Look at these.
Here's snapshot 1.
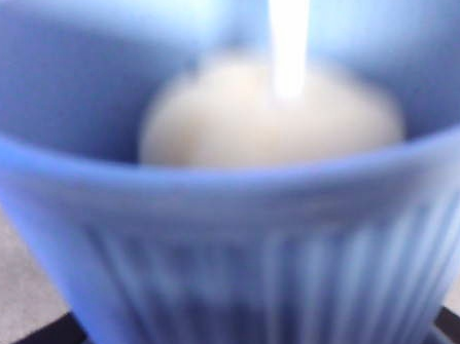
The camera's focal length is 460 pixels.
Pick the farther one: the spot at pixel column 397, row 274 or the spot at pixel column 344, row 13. The spot at pixel column 344, row 13.
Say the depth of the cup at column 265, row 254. 2.1 inches.
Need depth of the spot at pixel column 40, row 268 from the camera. 8.2 inches.
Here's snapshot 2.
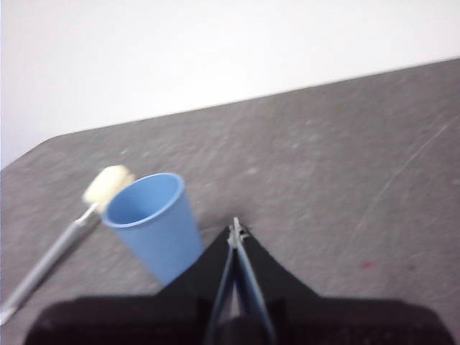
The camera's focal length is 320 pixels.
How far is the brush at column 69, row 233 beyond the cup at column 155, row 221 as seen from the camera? 7.2 inches.
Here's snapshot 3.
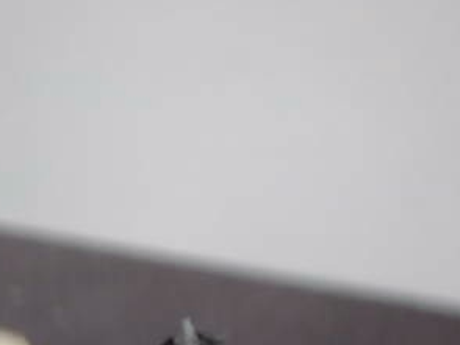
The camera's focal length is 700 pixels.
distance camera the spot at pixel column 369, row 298 32.9 inches.
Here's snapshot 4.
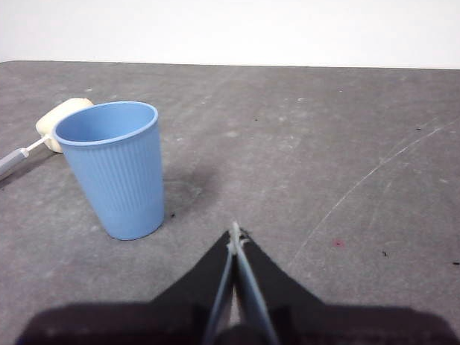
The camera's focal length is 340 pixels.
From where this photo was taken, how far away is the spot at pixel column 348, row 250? 11.0 inches.
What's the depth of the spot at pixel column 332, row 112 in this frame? 20.1 inches.
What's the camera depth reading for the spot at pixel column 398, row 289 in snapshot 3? 32.3 inches.
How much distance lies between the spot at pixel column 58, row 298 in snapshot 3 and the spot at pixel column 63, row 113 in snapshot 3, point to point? 10.0 inches.
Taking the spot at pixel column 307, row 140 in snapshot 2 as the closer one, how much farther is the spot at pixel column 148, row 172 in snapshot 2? 3.2 inches.
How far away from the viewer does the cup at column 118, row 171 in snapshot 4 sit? 10.4 inches.
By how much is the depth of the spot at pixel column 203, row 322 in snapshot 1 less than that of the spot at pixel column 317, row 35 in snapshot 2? 23.9 inches.
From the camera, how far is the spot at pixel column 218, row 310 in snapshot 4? 3.4 inches.
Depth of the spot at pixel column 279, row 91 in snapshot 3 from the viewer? 31.8 inches.
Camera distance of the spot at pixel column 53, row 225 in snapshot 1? 2.2 inches.
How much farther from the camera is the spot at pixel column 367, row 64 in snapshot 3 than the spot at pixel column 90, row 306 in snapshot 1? 27.7 inches.
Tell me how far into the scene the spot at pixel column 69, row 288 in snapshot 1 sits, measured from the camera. 2.6 inches.
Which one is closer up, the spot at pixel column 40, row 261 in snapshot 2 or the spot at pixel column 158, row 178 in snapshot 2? The spot at pixel column 158, row 178 in snapshot 2.
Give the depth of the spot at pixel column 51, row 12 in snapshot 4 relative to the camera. 31.8 inches.
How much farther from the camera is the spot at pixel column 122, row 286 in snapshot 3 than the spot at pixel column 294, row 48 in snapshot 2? 5.7 inches.
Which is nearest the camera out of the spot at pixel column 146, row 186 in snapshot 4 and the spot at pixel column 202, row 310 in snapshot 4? The spot at pixel column 202, row 310 in snapshot 4.
